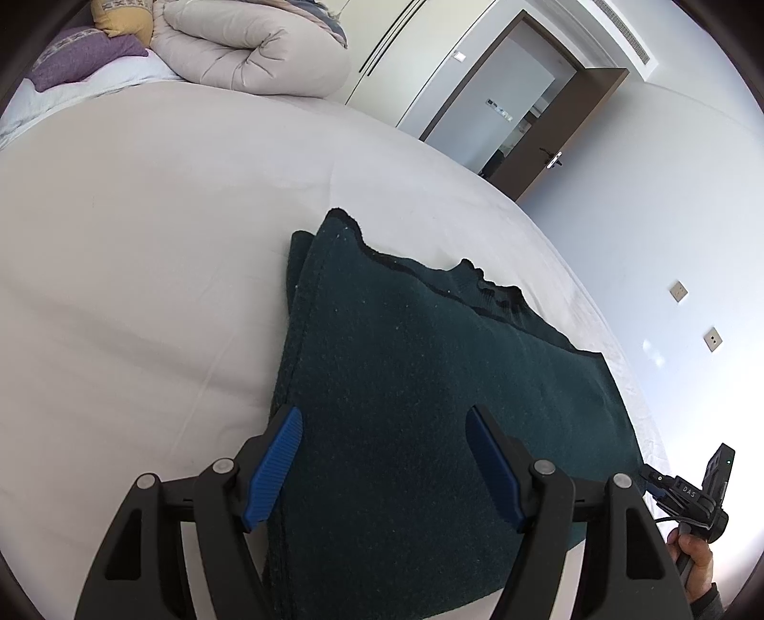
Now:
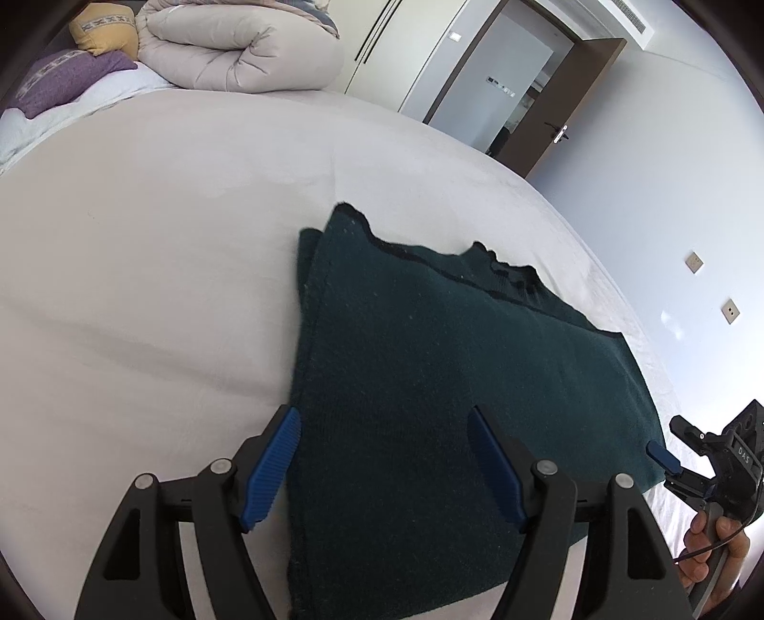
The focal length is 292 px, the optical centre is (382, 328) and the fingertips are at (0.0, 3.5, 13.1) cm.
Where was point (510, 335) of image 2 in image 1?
[492, 351]
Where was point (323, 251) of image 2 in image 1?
[315, 253]
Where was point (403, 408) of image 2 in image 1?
[384, 416]
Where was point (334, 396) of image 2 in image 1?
[317, 400]
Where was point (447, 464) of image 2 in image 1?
[425, 474]
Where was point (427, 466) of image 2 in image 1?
[405, 475]
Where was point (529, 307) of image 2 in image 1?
[513, 325]
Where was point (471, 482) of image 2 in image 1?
[449, 494]
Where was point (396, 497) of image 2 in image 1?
[375, 505]
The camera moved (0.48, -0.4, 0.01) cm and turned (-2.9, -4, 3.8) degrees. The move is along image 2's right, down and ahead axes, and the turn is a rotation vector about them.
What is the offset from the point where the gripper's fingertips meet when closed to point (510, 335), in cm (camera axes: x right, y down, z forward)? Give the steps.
In image 1: (492, 351)
Lens distortion: small
Corrected for the turn = (492, 351) rotated by (2.9, 4, -3.8) degrees = (517, 328)
Disparity in x = 517 - 510 = 7 px, too small to triangulate
Depth ≈ 23.7 cm
Right of the camera ≈ 11.2 cm
Down from the camera ≈ 0.6 cm
From the fingertips = (right, down, depth) - fingertips = (11.2, 0.6, 23.7) - (0.0, 3.5, 13.1) = (11.2, -2.9, 10.6) cm
Between the fingers? no
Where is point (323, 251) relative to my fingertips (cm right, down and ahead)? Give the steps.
In image 1: (315, 253)
Lens distortion: small
Corrected for the turn = (315, 253) rotated by (2.9, 4, -3.8) degrees = (330, 242)
Disparity in y = 242 - 251 = -9 px, too small to triangulate
Depth ≈ 20.2 cm
Right of the camera ≈ -4.3 cm
Down from the camera ≈ -5.6 cm
From the fingertips = (right, down, depth) - fingertips = (-4.3, -5.6, 20.2) - (0.0, 3.5, 13.1) = (-4.3, -9.1, 7.1) cm
Between the fingers? no
